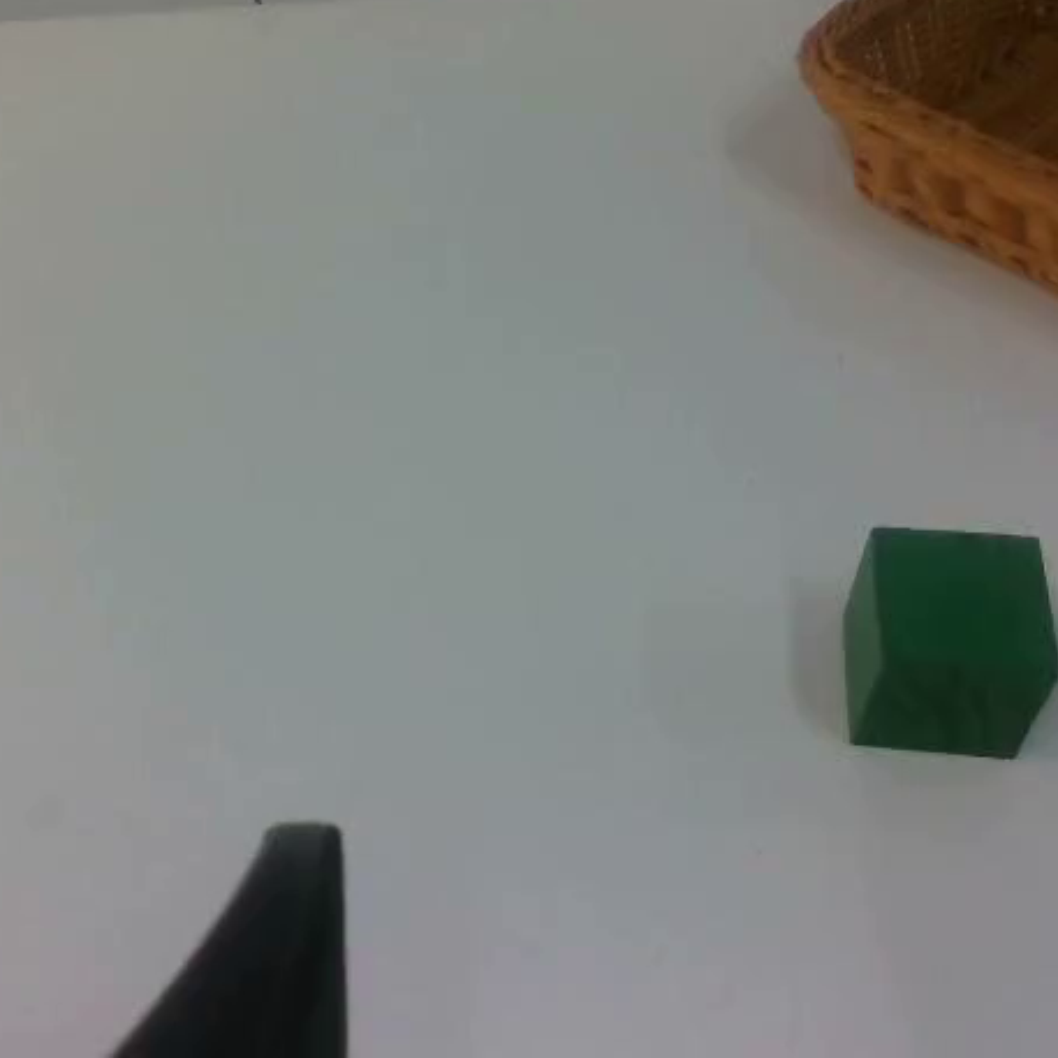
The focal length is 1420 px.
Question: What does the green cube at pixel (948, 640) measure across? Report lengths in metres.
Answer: 0.064

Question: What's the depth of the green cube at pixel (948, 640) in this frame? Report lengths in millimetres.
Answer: 409

